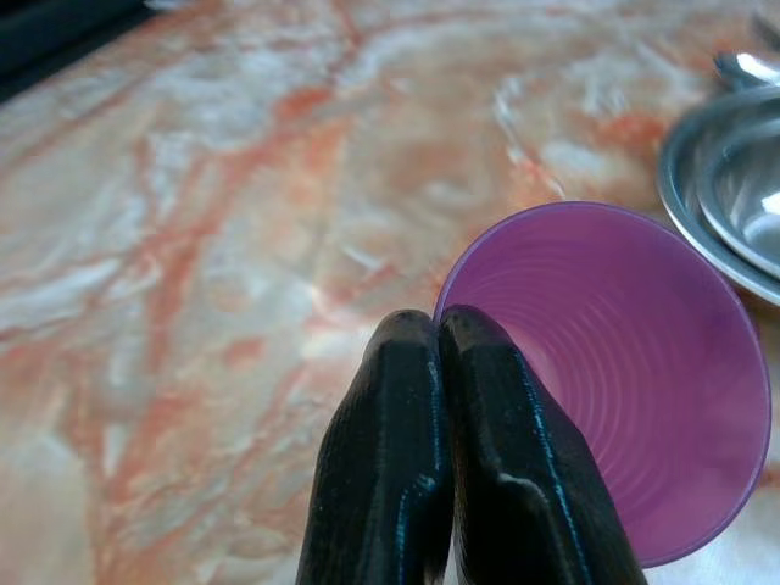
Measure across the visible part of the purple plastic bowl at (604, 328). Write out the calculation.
Real size ≈ 7.6 cm
Edges: (511, 216), (746, 498)
Apparent size = √((746 - 511)² + (498 - 216)²) = 367 px
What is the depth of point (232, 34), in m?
0.546
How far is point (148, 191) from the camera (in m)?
0.400
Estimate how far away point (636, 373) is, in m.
0.139
